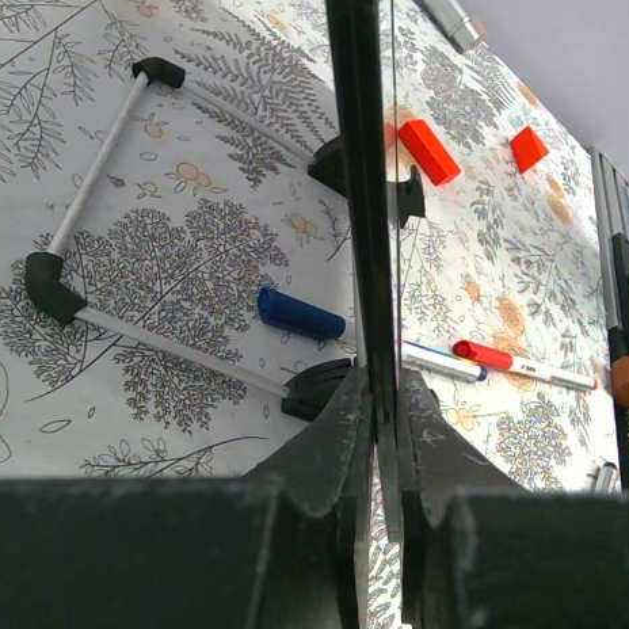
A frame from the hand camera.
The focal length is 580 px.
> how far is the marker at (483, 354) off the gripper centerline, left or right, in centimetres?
right by 5.5
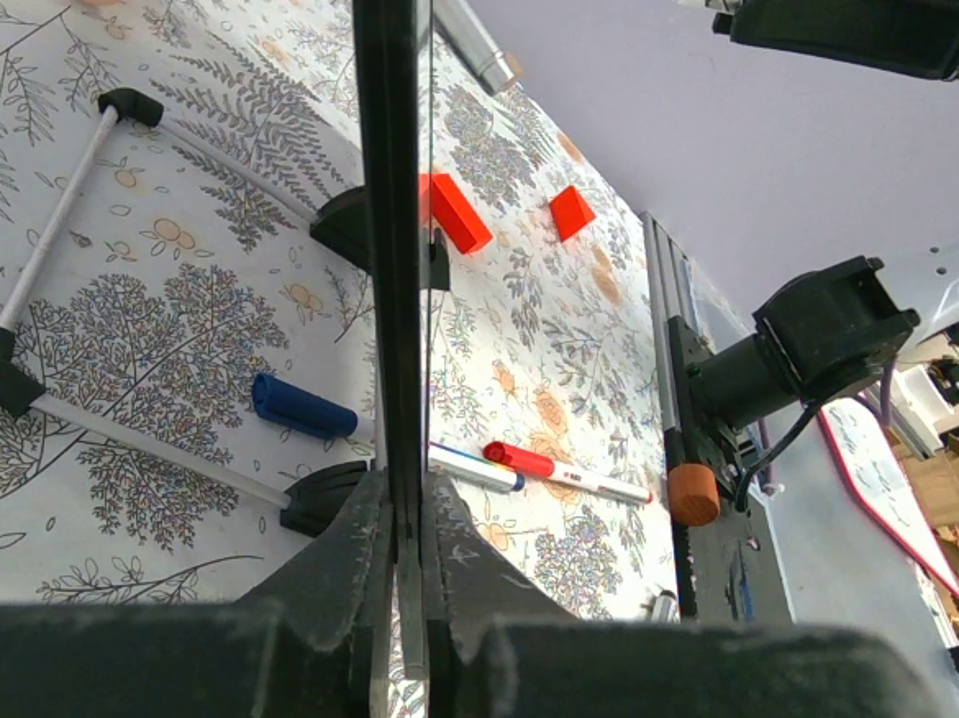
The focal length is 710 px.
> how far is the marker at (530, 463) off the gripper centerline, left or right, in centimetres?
right by 5.8
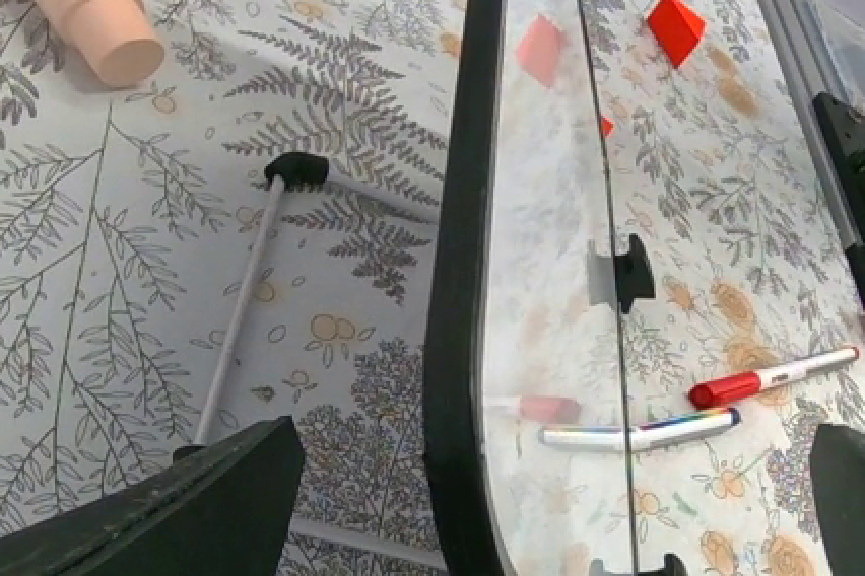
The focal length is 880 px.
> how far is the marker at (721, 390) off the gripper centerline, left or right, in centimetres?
right by 7.4
